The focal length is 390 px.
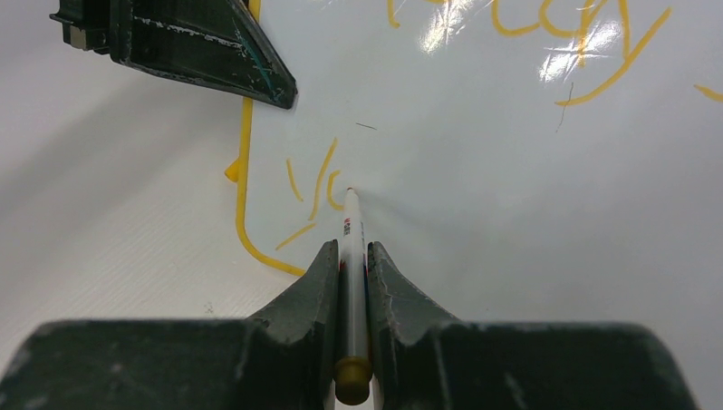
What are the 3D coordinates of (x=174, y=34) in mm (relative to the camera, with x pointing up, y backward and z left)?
(84, -189, 92)

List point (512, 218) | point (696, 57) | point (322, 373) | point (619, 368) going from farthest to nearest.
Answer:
point (512, 218) → point (696, 57) → point (322, 373) → point (619, 368)

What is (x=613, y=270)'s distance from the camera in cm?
19.9

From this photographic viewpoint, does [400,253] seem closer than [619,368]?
No

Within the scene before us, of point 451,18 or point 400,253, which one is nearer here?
point 451,18

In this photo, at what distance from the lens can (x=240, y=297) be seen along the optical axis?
0.271 meters

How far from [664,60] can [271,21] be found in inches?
6.90

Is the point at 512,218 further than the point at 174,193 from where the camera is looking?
No

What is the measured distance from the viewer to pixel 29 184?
303 mm

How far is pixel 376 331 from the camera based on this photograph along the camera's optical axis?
0.280 ft

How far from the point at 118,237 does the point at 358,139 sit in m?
0.204

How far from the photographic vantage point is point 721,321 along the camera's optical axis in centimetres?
19.4

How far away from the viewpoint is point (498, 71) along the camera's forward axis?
0.176m

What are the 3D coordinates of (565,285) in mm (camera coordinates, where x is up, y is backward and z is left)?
(-43, -210, -110)

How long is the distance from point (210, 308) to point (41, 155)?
199 mm

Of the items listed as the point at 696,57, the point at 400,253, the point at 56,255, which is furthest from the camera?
the point at 56,255

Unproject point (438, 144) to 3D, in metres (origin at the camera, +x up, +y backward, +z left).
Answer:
(0.030, -0.198, -0.039)

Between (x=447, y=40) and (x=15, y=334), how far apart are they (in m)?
0.320

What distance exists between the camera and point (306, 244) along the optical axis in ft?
0.807

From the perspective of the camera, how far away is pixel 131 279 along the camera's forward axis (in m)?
0.273

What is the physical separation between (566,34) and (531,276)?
0.398ft

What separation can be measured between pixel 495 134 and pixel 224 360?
179 mm

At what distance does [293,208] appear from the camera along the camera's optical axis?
23.8 cm
